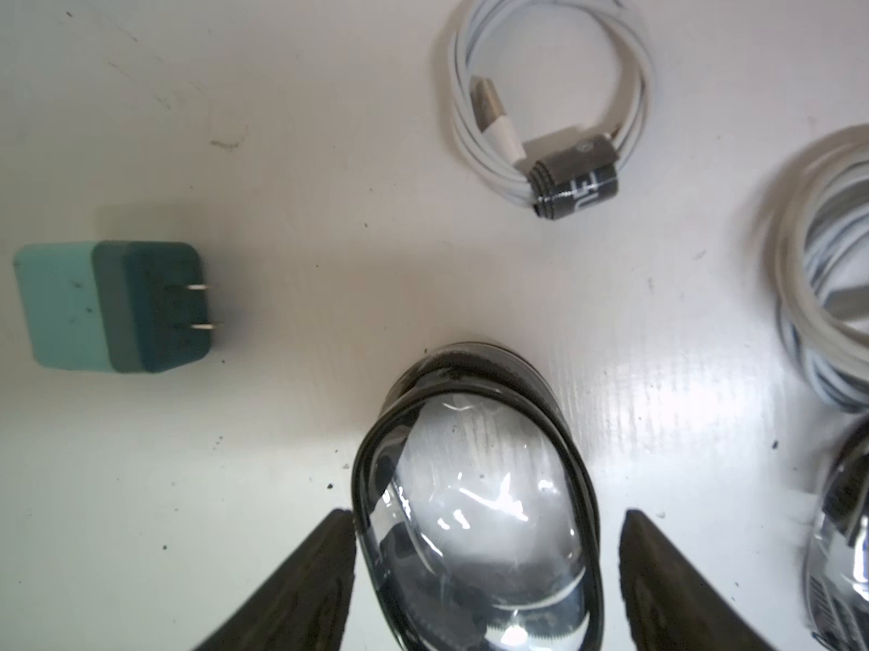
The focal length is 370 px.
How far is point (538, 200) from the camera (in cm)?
10.9
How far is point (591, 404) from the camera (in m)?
0.13
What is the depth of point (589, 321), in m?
0.13
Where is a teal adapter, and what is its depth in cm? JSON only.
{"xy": [115, 306], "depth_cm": 11.4}
